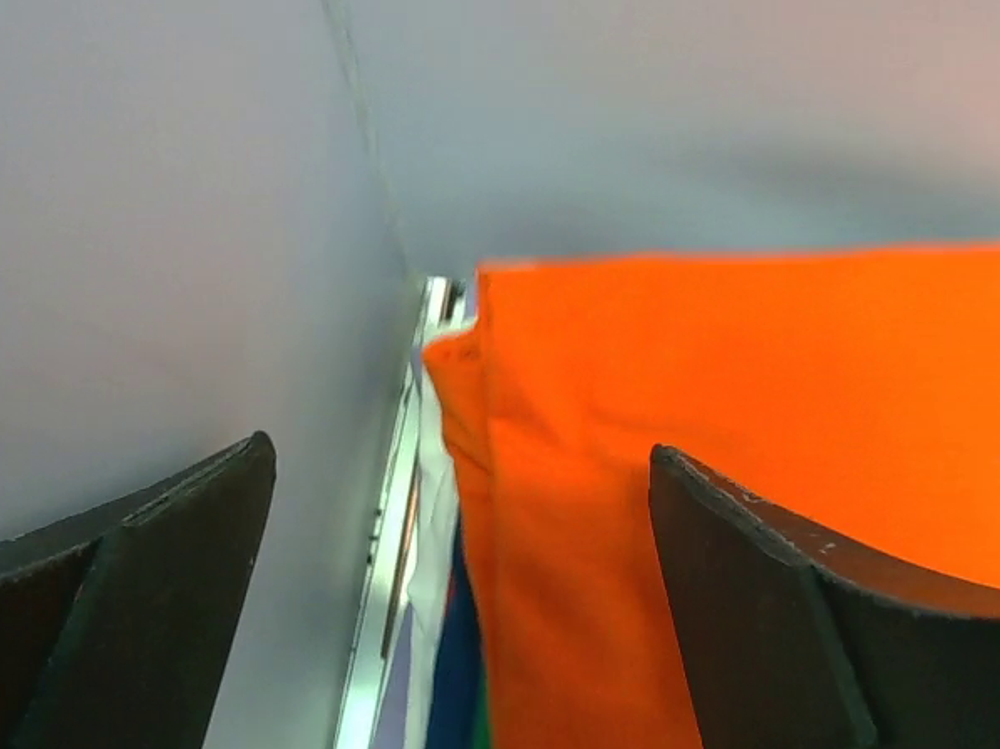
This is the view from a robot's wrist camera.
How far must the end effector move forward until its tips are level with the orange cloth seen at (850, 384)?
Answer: 0.046 m
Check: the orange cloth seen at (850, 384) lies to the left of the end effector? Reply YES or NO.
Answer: NO
